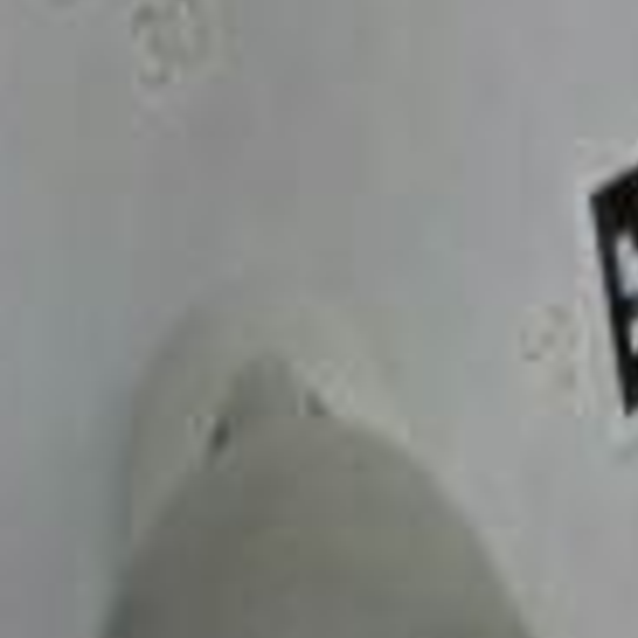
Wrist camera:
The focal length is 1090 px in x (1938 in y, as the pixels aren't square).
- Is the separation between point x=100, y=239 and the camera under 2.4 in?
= no
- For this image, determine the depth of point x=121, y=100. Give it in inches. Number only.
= 5.7
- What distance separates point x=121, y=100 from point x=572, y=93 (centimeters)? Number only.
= 6.2
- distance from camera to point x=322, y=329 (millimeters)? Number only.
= 149
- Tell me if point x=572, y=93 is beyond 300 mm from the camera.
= no
